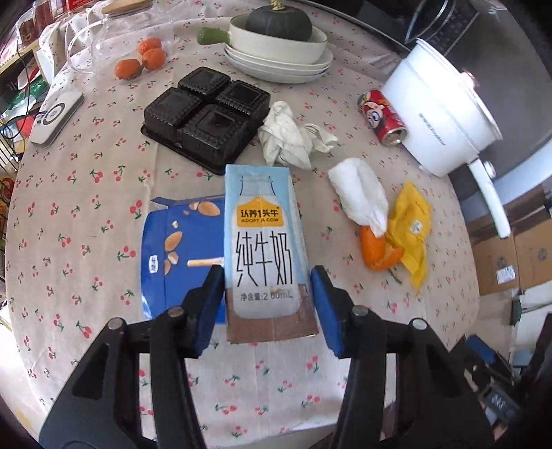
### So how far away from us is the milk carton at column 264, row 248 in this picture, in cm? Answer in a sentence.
From the viewpoint of this photo, the milk carton at column 264, row 248 is 11.2 cm away.

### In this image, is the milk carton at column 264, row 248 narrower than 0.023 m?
no

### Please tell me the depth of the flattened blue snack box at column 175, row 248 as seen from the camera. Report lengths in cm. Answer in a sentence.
The distance from the camera to the flattened blue snack box at column 175, row 248 is 14.6 cm.

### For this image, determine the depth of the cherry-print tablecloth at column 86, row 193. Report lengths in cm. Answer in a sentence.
Seen from the camera, the cherry-print tablecloth at column 86, row 193 lies at a depth of 15.4 cm.

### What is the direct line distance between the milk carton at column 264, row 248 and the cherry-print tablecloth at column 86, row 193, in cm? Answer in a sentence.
The distance separating the milk carton at column 264, row 248 and the cherry-print tablecloth at column 86, row 193 is roughly 18.8 cm.

